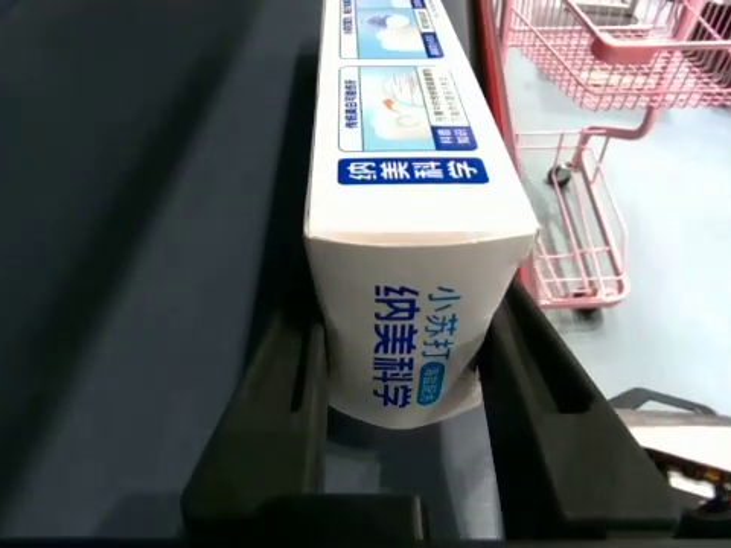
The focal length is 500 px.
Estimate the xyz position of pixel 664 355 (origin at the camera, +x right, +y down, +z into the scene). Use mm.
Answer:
(710, 193, 1168)

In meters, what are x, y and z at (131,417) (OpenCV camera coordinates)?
(-0.071, 0.044, 0.151)

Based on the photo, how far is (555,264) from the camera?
128.7 cm

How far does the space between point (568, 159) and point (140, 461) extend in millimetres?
1594

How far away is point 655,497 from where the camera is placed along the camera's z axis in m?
0.065

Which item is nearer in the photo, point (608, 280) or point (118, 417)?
point (118, 417)

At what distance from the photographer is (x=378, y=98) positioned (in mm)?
115

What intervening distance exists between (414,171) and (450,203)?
0.011 m

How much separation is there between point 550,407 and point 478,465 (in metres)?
0.062

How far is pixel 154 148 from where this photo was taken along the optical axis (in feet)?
0.770

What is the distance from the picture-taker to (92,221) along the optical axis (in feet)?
0.666

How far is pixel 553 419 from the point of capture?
7.5cm

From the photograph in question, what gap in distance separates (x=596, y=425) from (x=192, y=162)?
206 millimetres

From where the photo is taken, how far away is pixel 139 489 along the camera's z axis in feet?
0.448

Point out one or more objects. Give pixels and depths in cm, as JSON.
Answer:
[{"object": "pink cart", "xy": [637, 61], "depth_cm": 71.7}]

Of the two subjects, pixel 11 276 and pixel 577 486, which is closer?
pixel 577 486

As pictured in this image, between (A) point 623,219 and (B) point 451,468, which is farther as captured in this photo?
(A) point 623,219

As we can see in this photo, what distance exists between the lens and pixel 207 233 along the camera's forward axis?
0.201 meters
